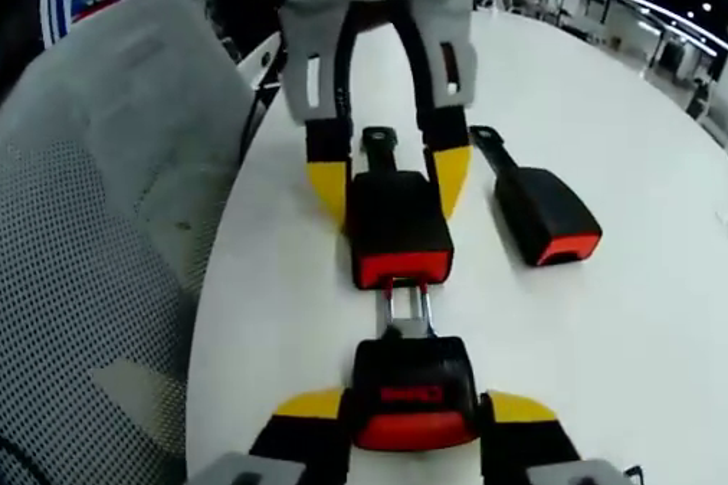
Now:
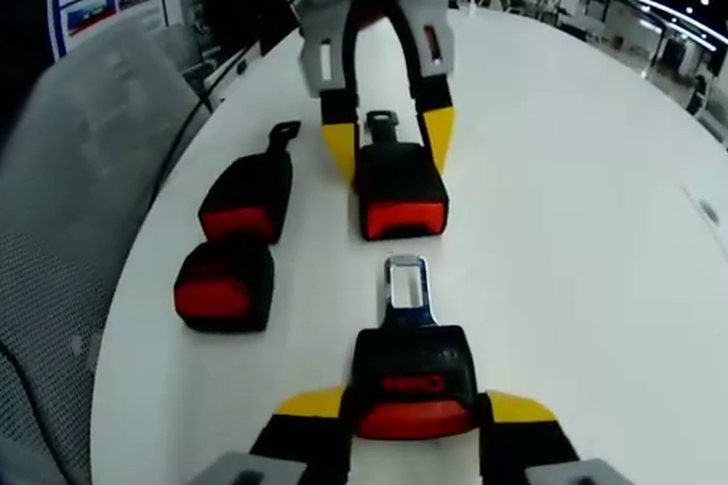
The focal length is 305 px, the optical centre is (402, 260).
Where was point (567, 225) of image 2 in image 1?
[653, 253]
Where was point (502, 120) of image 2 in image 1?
[580, 143]
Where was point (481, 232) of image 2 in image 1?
[604, 262]
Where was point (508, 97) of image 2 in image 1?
[573, 117]
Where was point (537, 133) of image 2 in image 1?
[609, 158]
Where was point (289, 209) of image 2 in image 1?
hidden
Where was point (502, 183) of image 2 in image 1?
[604, 212]
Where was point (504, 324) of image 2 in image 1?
[634, 344]
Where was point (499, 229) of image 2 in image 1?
[615, 259]
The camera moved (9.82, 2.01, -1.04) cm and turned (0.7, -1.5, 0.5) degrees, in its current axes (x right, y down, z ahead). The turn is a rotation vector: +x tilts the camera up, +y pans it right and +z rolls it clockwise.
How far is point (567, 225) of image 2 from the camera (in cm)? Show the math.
In image 1: (653, 253)
Lens distortion: too large to triangulate
Depth by eye ≈ 19.9 cm
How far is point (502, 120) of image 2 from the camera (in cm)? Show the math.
In image 1: (580, 143)
Lens distortion: too large to triangulate
Depth by eye ≈ 28.8 cm
